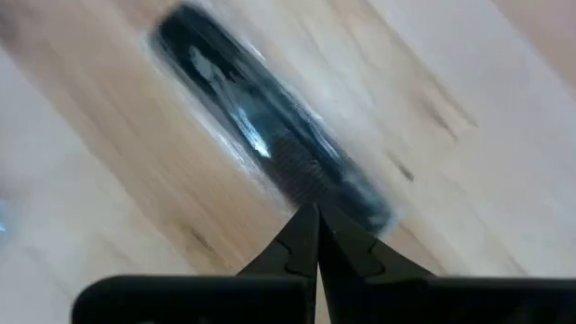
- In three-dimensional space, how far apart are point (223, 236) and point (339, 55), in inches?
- 3.7 inches.
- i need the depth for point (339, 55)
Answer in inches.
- 5.2 inches.
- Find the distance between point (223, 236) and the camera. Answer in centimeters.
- 12.8 centimeters.
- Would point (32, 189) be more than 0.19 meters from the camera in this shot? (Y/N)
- N.
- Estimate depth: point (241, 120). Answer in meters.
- 0.131 meters.
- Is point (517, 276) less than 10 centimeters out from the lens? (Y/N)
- N.
